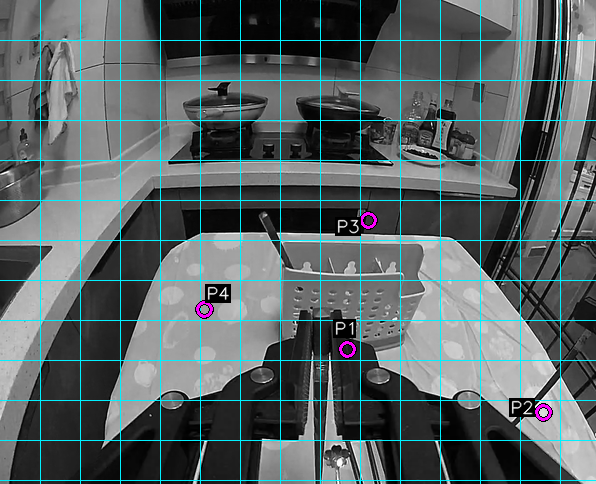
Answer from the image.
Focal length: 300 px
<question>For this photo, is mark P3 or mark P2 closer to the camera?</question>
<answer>Mark P2.</answer>
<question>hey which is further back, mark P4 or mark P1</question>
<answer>Mark P4.</answer>
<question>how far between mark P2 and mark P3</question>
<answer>77.1 cm.</answer>
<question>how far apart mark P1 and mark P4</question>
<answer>39.2 cm.</answer>
